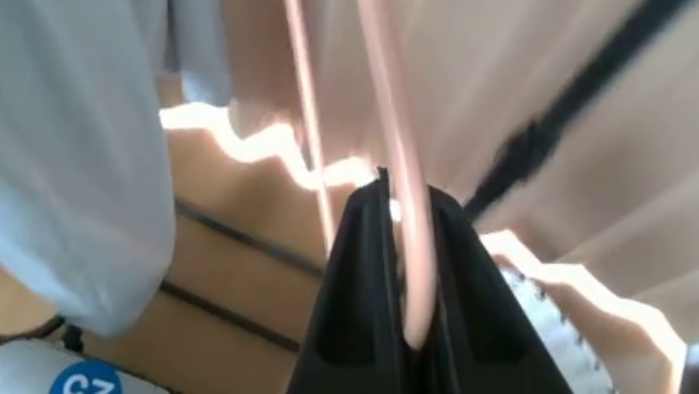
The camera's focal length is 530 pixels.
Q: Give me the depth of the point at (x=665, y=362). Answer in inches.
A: 45 in
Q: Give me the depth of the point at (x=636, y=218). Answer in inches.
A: 35 in
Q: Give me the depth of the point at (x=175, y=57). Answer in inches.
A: 30 in
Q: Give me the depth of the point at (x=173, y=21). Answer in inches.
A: 28 in
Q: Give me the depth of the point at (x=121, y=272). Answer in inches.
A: 27 in
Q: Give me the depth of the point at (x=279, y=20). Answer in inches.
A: 34 in
